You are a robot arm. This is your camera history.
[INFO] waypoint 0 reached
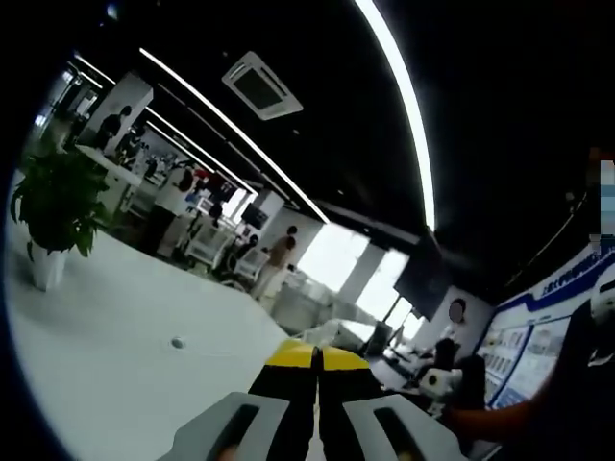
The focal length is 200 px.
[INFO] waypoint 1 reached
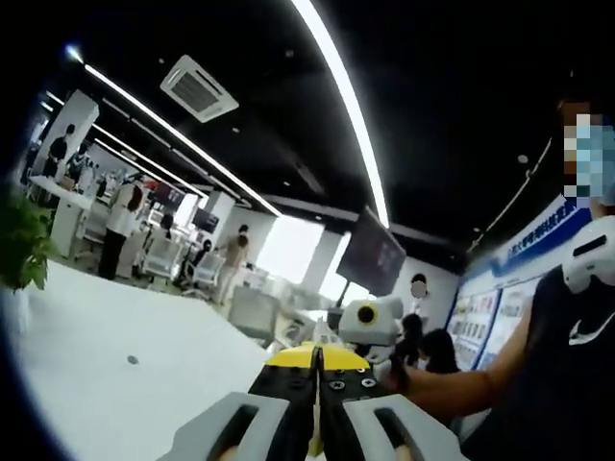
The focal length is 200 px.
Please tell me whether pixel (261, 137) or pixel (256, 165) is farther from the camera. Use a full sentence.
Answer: As for pixel (261, 137) and pixel (256, 165), the farther away is pixel (256, 165).
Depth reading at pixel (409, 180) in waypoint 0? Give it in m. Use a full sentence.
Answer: From where the picture was taken, pixel (409, 180) in waypoint 0 is about 2.49 meters away.
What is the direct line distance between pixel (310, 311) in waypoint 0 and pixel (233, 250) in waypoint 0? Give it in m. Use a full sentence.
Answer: Between pixel (310, 311) in waypoint 0 and pixel (233, 250) in waypoint 0, the distance is 2.33 meters.
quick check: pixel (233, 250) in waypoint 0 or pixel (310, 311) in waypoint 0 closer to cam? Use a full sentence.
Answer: Of the two, pixel (233, 250) in waypoint 0 and pixel (310, 311) in waypoint 0, the one nearest the camera is pixel (310, 311) in waypoint 0.
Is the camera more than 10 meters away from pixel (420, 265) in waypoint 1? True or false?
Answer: False
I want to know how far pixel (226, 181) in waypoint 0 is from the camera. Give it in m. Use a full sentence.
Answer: Measured from the camera, pixel (226, 181) in waypoint 0 is 2.99 meters away.
